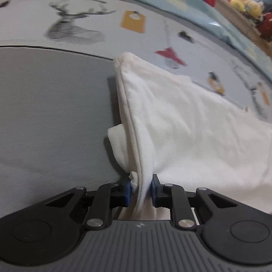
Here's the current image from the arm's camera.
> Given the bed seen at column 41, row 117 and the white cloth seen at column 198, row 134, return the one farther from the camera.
white cloth
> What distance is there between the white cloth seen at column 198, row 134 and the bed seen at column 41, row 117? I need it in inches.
8
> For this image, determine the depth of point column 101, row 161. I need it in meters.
0.18
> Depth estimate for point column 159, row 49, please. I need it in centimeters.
30
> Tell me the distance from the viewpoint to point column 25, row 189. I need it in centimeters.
14
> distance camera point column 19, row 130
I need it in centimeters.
15
